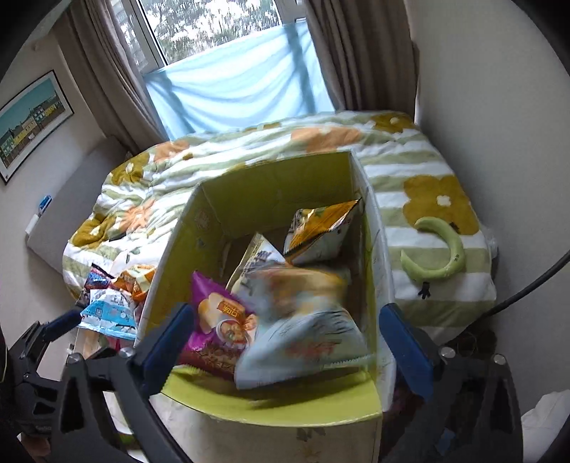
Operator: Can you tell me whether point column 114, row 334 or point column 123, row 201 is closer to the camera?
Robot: Between point column 114, row 334 and point column 123, row 201, the one more in the foreground is point column 114, row 334.
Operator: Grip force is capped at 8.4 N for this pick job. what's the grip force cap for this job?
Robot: The grip force is capped at 8.4 N.
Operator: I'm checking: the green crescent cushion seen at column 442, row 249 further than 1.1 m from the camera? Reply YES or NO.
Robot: NO
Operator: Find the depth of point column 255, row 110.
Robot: Point column 255, row 110 has a depth from the camera of 1.278 m.
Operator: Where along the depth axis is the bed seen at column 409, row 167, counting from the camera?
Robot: In this image, the depth of the bed seen at column 409, row 167 is roughly 0.632 m.
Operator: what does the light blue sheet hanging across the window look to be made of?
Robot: Thin fabric
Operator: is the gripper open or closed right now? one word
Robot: Open
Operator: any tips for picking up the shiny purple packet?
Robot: Grip it gently so the packet doesn't burst or its contents get crushed.
